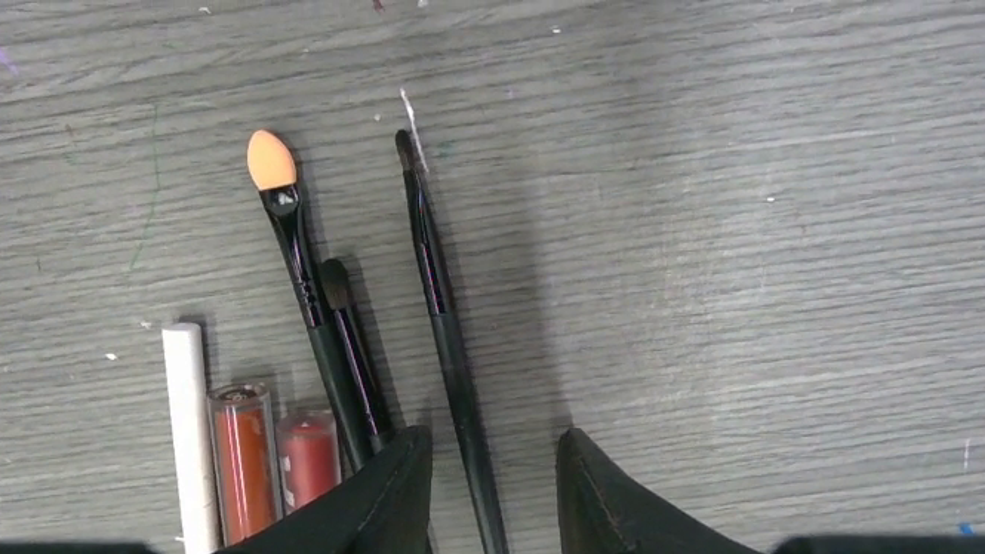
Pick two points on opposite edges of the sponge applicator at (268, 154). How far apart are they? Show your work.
True span: about 1.2 cm
Opposite edges: (263, 129), (276, 188)
Span in pixels = sqrt((276 - 263)^2 + (188 - 129)^2) = 60 px
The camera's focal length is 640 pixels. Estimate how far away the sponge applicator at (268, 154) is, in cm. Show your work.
Distance from the camera = focal length * true span / span in pixels = 640 * 1.2 / 60 = 12.8 cm
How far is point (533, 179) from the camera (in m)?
0.133
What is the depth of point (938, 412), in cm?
15.0
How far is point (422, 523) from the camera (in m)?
0.133
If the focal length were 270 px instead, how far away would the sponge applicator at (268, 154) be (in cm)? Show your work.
Distance from the camera = focal length * true span / span in pixels = 270 * 1.2 / 60 = 5.4 cm
